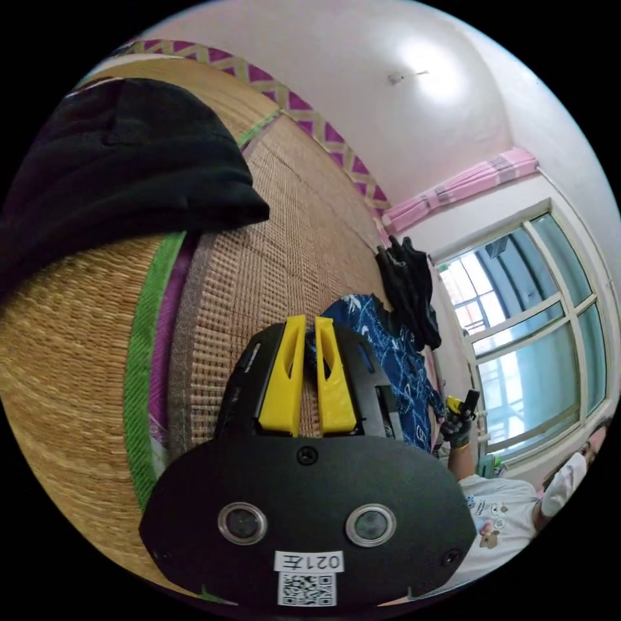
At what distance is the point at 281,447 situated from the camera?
0.048 metres

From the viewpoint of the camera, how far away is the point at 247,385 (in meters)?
0.074

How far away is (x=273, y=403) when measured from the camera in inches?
2.70
